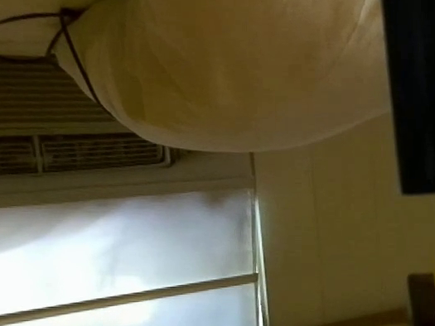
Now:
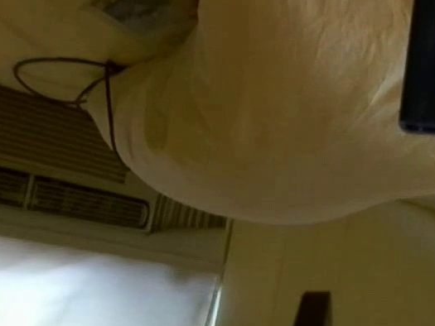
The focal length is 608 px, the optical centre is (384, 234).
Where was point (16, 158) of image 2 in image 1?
[12, 123]
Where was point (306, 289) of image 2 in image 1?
[341, 179]
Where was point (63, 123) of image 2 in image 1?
[45, 73]
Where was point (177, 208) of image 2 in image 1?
hidden
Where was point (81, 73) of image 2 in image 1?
[38, 25]
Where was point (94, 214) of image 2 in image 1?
[110, 160]
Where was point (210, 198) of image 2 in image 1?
[214, 148]
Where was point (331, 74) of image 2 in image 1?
out of view
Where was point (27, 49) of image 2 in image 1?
out of view
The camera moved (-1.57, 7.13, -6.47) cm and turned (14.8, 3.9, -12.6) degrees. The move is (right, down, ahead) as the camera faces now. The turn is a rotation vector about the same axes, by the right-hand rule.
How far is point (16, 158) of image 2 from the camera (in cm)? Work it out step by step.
Same point in image 1: (12, 123)
Lens distortion: small
Corrected for the turn = (12, 123) rotated by (-14.8, -3.9, 12.6) degrees = (-18, 195)
Parallax in y = 195 − 158 = 37 px
Pixels from centre = 195 − 234 = -39 px
Depth = (focal length × move down − pixels from centre × move ahead) ÷ parallax = (608 × 7.13 − (-39) × (-6.47)) ÷ 37 = (4335.04 − 252.33) ÷ 37 = 4082.71 ÷ 37 = 110.3 cm
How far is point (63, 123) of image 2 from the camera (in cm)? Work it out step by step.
Same point in image 1: (45, 73)
Lens distortion: small
Corrected for the turn = (45, 73) rotated by (-14.8, -3.9, 12.6) degrees = (34, 157)
Parallax in y = 157 − 123 = 34 px
Pixels from centre = 157 − 234 = -77 px
Depth = (focal length × move down − pixels from centre × move ahead) ÷ parallax = (608 × 7.13 − (-77) × (-6.47)) ÷ 34 = (4335.04 − 498.19) ÷ 34 = 3836.85 ÷ 34 = 112.8 cm
